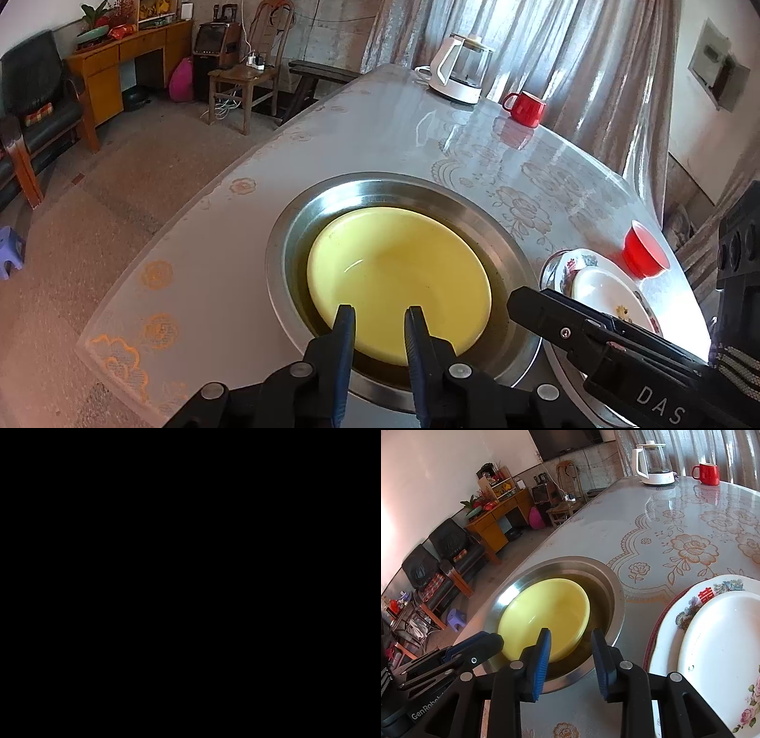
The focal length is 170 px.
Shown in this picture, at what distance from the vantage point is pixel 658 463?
42.2 cm

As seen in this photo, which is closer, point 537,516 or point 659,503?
point 659,503

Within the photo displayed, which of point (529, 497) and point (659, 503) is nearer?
point (659, 503)

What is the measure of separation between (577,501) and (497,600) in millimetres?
2075

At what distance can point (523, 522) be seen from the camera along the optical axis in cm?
277.5

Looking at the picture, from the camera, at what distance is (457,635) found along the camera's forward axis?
5.321 ft

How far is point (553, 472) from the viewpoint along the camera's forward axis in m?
2.044

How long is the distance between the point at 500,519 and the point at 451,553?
44.41 inches

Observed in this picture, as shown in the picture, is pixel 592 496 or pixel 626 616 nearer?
pixel 626 616

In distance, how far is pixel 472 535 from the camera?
2224 millimetres

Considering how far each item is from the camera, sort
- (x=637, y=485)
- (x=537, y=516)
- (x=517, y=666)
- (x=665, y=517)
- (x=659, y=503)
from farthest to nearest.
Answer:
(x=537, y=516), (x=637, y=485), (x=659, y=503), (x=665, y=517), (x=517, y=666)

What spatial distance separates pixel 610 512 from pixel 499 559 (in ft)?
8.023

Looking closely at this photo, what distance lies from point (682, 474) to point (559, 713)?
193.5cm

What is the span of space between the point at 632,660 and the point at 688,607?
0.076 meters

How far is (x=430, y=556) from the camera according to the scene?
187.0 centimetres

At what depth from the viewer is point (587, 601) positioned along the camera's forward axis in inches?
6.66

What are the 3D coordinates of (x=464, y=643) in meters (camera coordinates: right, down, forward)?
(-0.106, 0.059, 0.136)

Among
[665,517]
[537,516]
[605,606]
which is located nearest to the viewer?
[605,606]

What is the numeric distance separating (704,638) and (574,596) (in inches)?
5.88

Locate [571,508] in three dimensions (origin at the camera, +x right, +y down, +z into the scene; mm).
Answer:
(16, -921, 1911)

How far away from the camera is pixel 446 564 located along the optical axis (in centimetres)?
188.7

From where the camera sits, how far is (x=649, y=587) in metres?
0.207

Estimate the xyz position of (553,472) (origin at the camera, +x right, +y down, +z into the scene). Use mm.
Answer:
(-241, -1603, 2046)
